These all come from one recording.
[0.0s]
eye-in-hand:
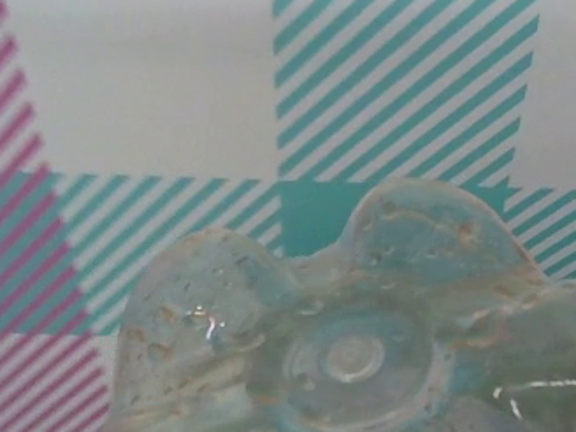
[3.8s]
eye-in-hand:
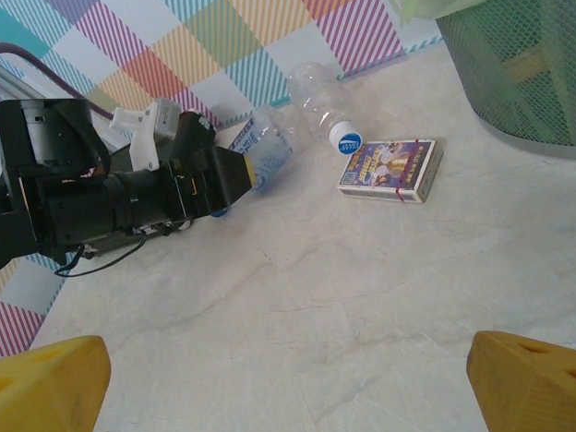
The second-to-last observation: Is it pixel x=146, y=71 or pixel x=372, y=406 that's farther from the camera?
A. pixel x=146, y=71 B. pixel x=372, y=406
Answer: A
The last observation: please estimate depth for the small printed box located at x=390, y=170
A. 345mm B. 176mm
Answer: A
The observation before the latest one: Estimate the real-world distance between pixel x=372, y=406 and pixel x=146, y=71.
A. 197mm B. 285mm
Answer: A
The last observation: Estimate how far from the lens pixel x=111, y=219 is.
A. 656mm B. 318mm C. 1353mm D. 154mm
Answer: B
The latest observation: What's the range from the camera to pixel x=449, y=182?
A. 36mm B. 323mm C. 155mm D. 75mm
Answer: B
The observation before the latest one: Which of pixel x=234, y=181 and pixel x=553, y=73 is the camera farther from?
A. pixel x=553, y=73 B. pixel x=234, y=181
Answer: B
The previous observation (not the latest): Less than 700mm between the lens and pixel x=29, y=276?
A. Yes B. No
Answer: A
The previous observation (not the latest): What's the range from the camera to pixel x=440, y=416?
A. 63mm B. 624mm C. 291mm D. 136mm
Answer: A
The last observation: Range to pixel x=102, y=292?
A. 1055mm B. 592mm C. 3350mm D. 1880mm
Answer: B
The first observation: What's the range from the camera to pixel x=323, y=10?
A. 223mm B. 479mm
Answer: A
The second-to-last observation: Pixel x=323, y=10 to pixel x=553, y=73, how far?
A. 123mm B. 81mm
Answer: B
